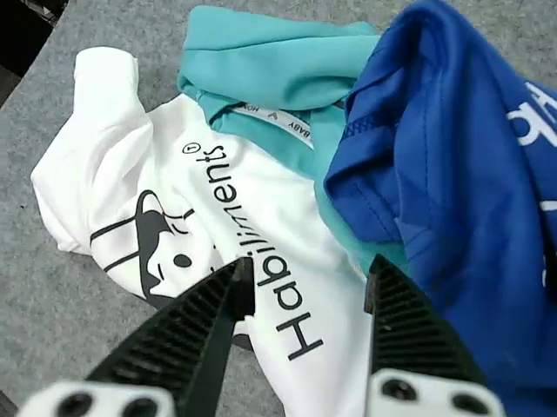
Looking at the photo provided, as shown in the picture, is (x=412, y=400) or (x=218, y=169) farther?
(x=218, y=169)

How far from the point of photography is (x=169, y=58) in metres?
0.300

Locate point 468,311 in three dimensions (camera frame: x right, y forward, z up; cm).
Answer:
(7.7, 15.2, -4.1)

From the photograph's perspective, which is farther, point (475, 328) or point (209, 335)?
point (475, 328)

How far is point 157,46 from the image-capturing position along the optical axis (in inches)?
11.98

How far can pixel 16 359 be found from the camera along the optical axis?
0.296m

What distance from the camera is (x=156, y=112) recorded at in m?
0.290

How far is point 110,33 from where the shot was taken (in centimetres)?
31.9

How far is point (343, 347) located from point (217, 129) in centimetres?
14.0

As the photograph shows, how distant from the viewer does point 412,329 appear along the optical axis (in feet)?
0.306

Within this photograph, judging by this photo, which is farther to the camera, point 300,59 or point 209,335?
point 300,59

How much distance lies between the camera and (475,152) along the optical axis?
0.145 meters

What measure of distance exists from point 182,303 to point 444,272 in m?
0.101

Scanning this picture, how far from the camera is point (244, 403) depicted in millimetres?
243

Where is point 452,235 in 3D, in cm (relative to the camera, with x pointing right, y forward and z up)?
(6.9, 14.7, -1.2)

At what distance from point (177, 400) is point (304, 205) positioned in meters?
0.154

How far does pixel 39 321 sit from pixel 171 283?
0.147 meters

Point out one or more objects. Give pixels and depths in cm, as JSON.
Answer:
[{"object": "blue shirt", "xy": [461, 166], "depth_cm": 14.6}, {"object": "white printed shirt", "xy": [175, 226], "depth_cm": 22.9}, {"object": "teal shirt", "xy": [271, 73], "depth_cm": 21.5}]
